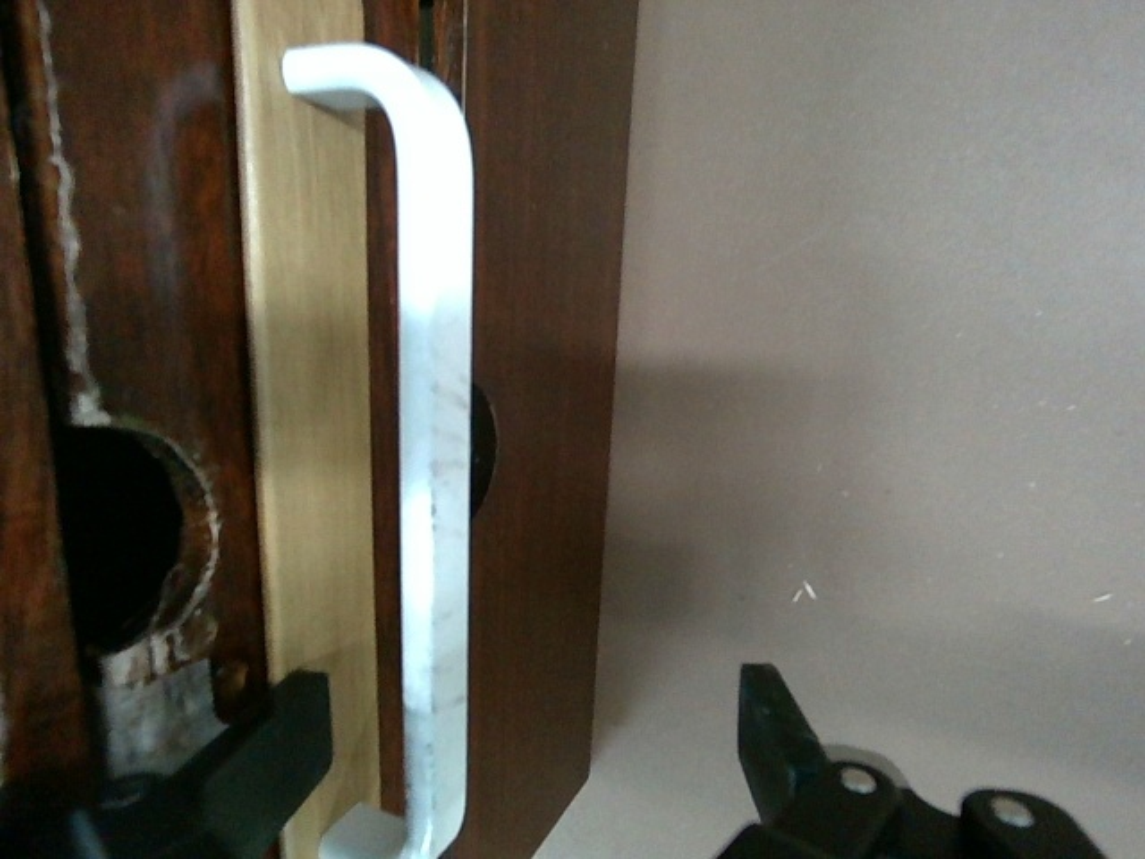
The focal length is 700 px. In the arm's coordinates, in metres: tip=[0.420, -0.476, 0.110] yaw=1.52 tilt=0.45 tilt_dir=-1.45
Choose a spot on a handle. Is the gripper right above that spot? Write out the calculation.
Handle: pixel (331, 76)
Going straight down, the gripper lands at: (534, 699)
Offset right in the image ≈ -0.013 m
Offset up in the image ≈ 0.130 m
Image right, in the arm's axes = (cos(yaw), sin(yaw)) = (cos(1.52), sin(1.52)) = (0.051, 0.999)
Image up, in the arm's axes = (-sin(yaw), cos(yaw)) = (-0.999, 0.051)
Move = offset right × image right + offset up × image up = -0.013 × (0.051, 0.999) + 0.130 × (-0.999, 0.051) = (-0.131, -0.006) m
Target = tip + move = (0.420, -0.476) + (-0.131, -0.006) = (0.289, -0.482) m
Length of the move = √((-0.131)² + (-0.006)²) = 0.131 m
Lined up (within 0.02 m)? 0.131 ≥ 0.02, so no
